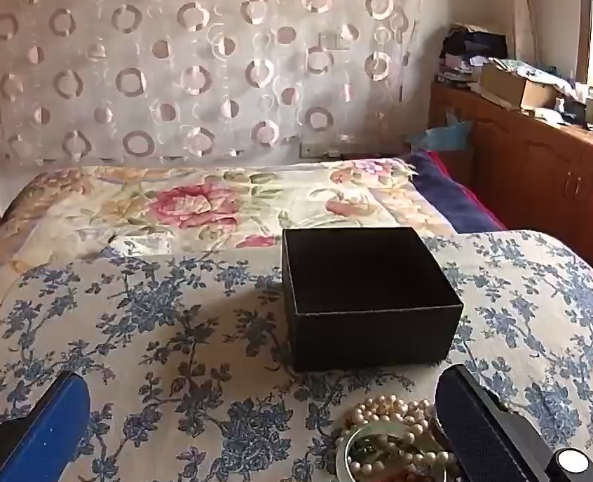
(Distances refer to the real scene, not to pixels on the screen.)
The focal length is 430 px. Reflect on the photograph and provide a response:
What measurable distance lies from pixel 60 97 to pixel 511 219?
2.225 meters

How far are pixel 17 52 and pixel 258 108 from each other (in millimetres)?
1300

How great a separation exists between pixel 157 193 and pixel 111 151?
0.948 metres

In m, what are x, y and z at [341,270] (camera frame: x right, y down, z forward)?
(0.043, 0.028, 0.412)

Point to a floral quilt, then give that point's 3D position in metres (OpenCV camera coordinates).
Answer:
(209, 201), at (-0.263, -0.119, 1.283)

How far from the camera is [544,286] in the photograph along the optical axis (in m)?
0.427

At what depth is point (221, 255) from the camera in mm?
463

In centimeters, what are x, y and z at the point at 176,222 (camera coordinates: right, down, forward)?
(-33.1, -5.1, 115.9)

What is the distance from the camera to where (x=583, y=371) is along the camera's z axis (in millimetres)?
310

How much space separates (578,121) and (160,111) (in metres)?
1.984

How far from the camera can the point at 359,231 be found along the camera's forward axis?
405mm

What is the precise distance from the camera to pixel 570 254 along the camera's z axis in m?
0.490

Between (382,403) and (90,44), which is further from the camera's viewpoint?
(90,44)

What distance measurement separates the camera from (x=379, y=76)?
2.140 meters

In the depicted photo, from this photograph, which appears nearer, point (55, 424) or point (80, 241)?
point (55, 424)

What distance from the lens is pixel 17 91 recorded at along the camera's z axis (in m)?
1.761

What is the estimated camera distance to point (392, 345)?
0.312 m

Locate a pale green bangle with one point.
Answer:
(387, 467)

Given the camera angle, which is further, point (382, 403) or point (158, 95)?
point (158, 95)
